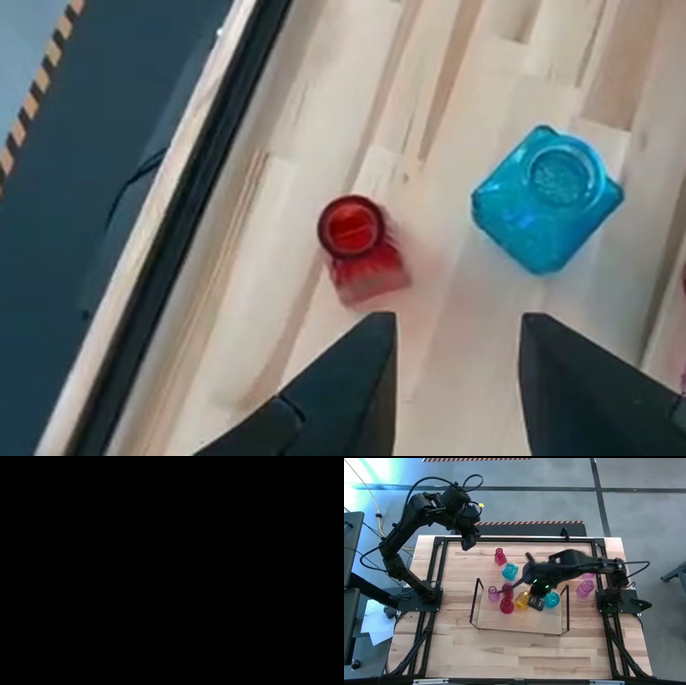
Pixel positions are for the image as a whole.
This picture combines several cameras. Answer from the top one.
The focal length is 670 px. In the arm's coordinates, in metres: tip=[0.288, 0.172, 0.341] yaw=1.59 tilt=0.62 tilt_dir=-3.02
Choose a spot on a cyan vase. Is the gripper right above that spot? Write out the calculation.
Cyan vase: at (547, 201)
Spot straight below the gripper: (462, 396)
Gap right in the picture ≈ 0.047 m
Gap up in the picture ≈ 0.097 m
Picture right, in the arm's axes = (cos(yaw), sin(yaw)) = (cos(1.59), sin(1.59)) = (-0.019, 1.000)
Picture up, in the arm's axes = (-sin(yaw), cos(yaw)) = (-1.000, -0.019)
Move = gap right × picture right + gap up × picture up = 0.047 × (-0.019, 1.000) + 0.097 × (-1.000, -0.019) = (-0.098, 0.045) m
Goal = tip + move = (0.288, 0.172) + (-0.098, 0.045) = (0.190, 0.217) m
Length of the move = √((-0.098)² + 0.045²) = 0.108 m
Lined up (within 0.02 m)? 0.108 ≥ 0.02, so no
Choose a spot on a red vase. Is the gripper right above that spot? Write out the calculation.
Red vase: at (355, 243)
Spot straight below the gripper: (462, 396)
Gap right in the picture ≈ -0.056 m
Gap up in the picture ≈ 0.079 m
Picture right, in the arm's axes = (cos(yaw), sin(yaw)) = (cos(1.59), sin(1.59)) = (-0.019, 1.000)
Picture up, in the arm's axes = (-sin(yaw), cos(yaw)) = (-1.000, -0.019)
Move = gap right × picture right + gap up × picture up = -0.056 × (-0.019, 1.000) + 0.079 × (-1.000, -0.019) = (-0.078, -0.058) m
Goal = tip + move = (0.288, 0.172) + (-0.078, -0.058) = (0.210, 0.114) m
Length of the move = √((-0.078)² + (-0.058)²) = 0.097 m
Lined up (within 0.02 m)? 0.097 ≥ 0.02, so no
